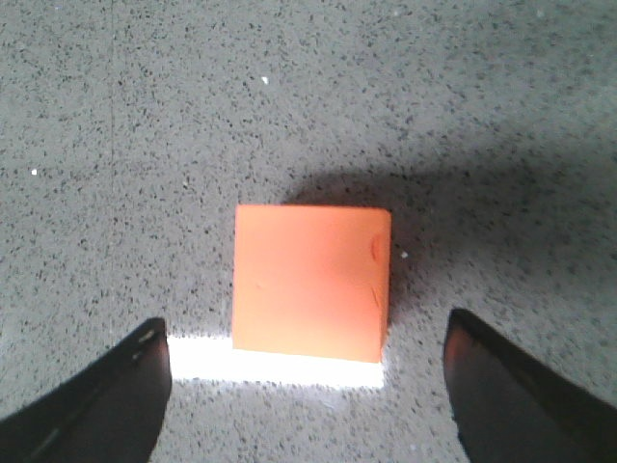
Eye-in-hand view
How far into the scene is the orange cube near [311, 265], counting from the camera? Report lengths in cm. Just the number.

19.1

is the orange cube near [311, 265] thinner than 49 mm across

No.

